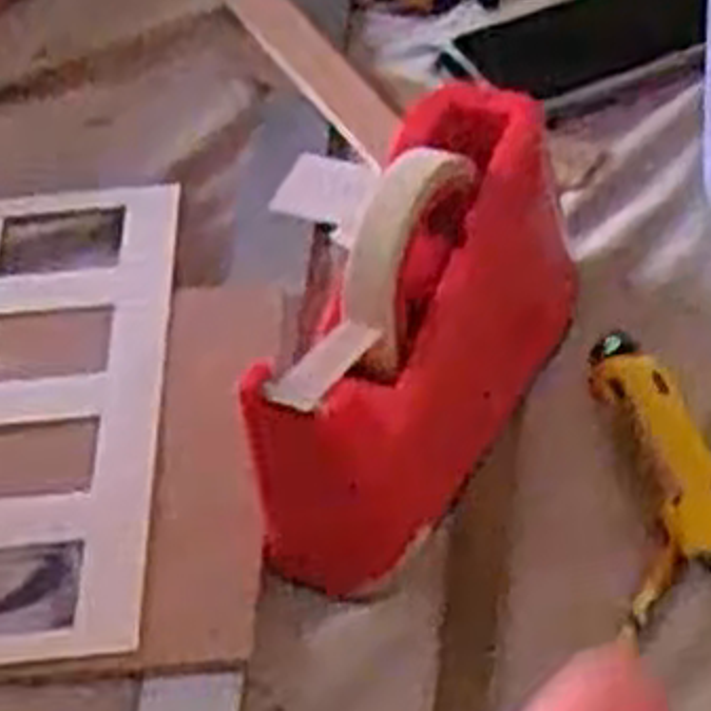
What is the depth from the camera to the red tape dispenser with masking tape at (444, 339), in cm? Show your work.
Edges: (544, 120), (270, 569)
True span across the view: about 21.7 cm
Apparent span = sqrt((544 - 270)^2 + (569 - 120)^2) = 526 px
Focal length: about 1620 px
Distance = focal length * true span / apparent span = 1620 * 21.7 / 526 = 66.8 cm
